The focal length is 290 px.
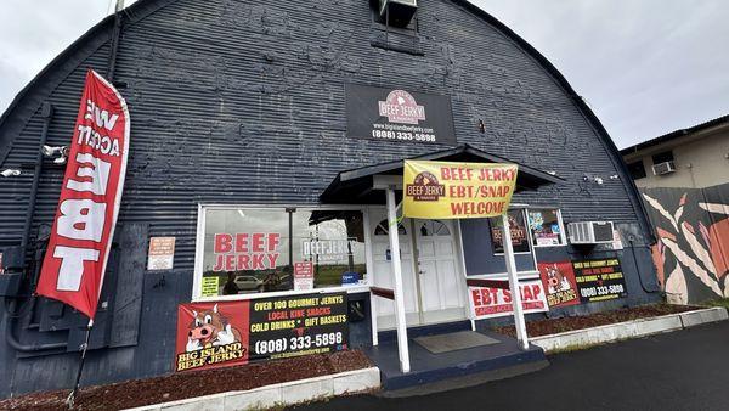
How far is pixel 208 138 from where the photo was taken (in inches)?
209

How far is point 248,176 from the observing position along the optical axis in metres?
5.31

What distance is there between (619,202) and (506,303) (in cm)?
479

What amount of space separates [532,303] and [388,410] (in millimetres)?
4498

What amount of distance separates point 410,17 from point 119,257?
25.8 feet

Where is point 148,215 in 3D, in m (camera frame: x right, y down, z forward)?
(-3.49, 0.17, 4.73)

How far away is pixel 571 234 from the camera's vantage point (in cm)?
706

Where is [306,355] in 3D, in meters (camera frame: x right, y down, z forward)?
(-0.95, 2.48, 4.83)

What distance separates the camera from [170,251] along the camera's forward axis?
466 cm

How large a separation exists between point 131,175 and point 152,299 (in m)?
2.04

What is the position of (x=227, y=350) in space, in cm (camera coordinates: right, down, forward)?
(-212, 225, 454)

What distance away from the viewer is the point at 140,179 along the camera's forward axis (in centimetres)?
483

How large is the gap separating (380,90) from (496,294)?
16.7 feet

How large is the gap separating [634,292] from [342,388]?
7.65 m

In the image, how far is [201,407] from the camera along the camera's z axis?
11.0ft

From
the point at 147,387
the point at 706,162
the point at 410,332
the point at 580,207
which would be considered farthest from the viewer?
the point at 706,162

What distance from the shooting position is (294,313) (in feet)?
16.1

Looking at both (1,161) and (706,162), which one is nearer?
(1,161)

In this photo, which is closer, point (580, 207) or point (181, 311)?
point (181, 311)

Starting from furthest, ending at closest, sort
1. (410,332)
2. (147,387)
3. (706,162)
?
(706,162), (410,332), (147,387)

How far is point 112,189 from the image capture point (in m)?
4.39

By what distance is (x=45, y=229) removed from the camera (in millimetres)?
4238

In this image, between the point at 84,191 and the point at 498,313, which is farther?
the point at 498,313
